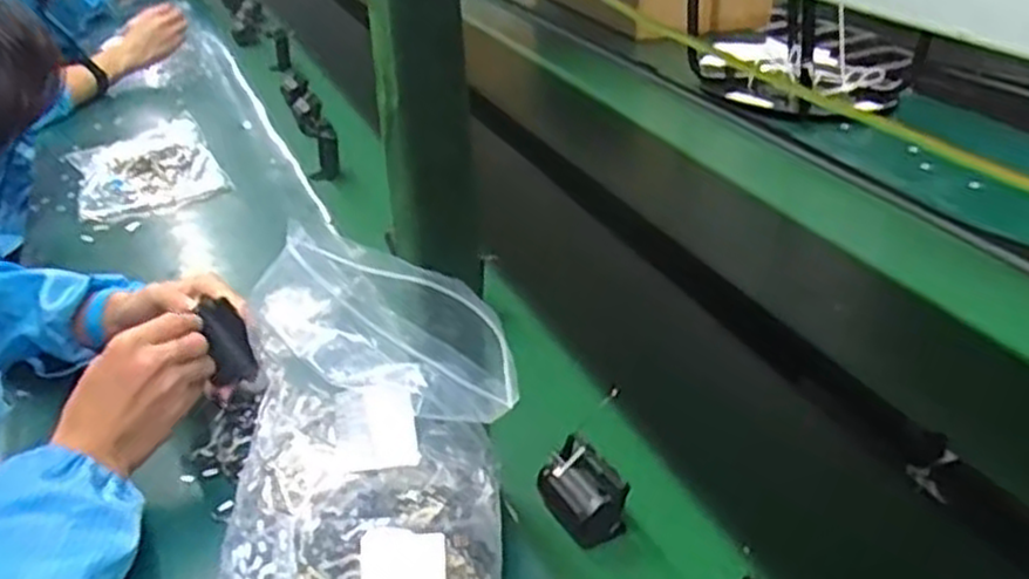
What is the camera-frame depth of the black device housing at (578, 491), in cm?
64.2
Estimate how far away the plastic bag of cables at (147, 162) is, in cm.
126.1
